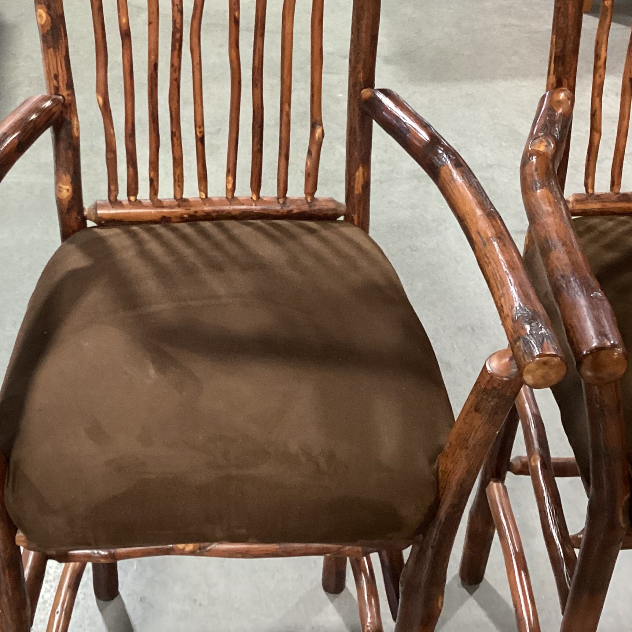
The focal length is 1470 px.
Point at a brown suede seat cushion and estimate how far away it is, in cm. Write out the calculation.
Position in the image: (219, 389)
Endpoints: (0, 396), (442, 386)
Span in the image = sqrt((442 - 0)^2 + (396 - 386)^2) = 442 px
Actual span: about 53.1 cm
Distance = focal length * actual span / span in the image = 1470 * 53.1 / 442 = 176.6 cm
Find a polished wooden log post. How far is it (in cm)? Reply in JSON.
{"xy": [50, 19], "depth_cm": 195.3}
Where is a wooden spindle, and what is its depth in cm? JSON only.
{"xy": [198, 19], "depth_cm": 200.0}
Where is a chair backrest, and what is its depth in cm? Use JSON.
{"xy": [58, 46], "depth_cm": 197.1}
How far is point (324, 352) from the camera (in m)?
1.81
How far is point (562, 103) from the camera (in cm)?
192.5
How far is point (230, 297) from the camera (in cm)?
189.2
